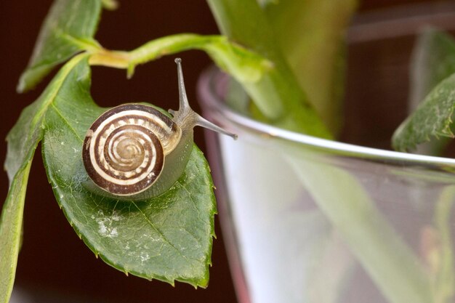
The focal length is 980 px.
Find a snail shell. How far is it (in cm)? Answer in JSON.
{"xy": [140, 147], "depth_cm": 15.6}
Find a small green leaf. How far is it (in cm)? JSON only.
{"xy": [105, 219], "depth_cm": 14.6}
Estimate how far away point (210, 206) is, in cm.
14.7
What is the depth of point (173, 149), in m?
0.157
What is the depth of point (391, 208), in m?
0.180
